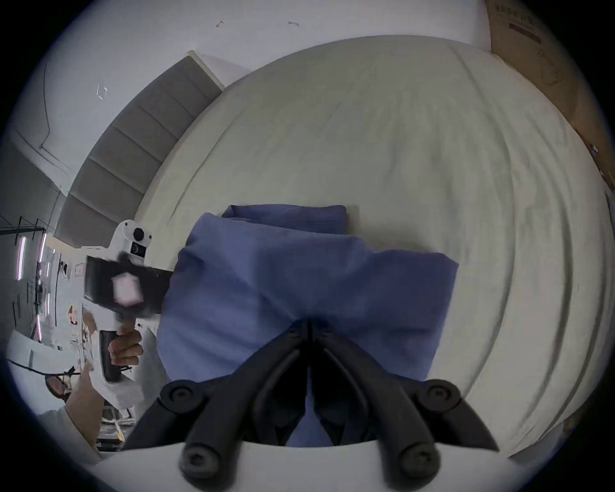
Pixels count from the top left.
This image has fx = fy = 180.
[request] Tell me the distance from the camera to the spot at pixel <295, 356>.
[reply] approximately 7 cm
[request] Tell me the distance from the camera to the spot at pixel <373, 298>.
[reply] approximately 11 cm
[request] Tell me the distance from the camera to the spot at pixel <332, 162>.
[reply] approximately 17 cm
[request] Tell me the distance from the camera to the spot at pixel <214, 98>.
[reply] approximately 73 cm
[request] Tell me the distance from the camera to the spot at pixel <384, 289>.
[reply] approximately 11 cm
